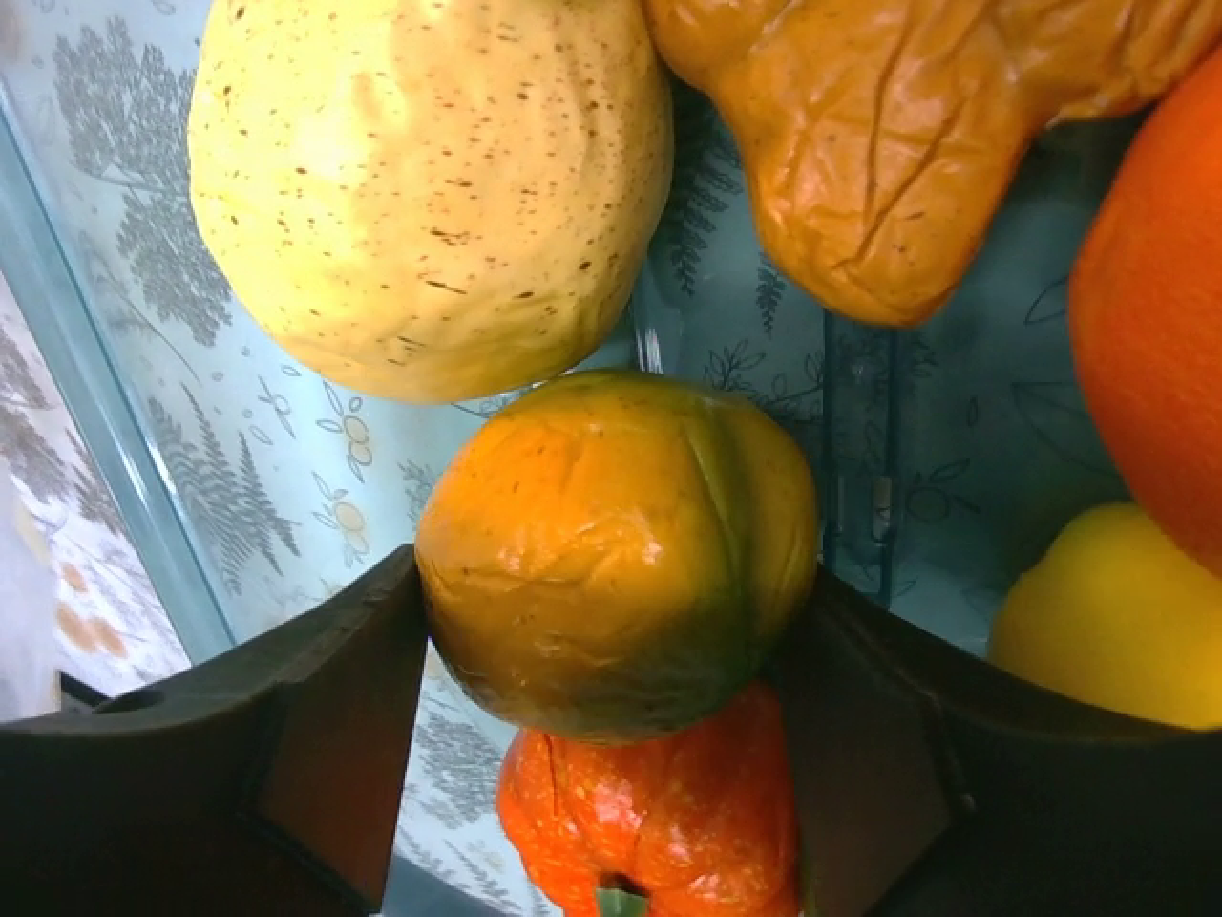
depth of the pale yellow fruit at (430, 180) = 9.2 centimeters
dist the pale yellow fruit at (430, 180) to the pumpkin at (884, 119) = 5.5 centimeters
the orange-green fruit at (617, 535) z-depth = 10.0 centimeters
breadth of the orange-green fruit at (617, 535) = 5.9 centimeters
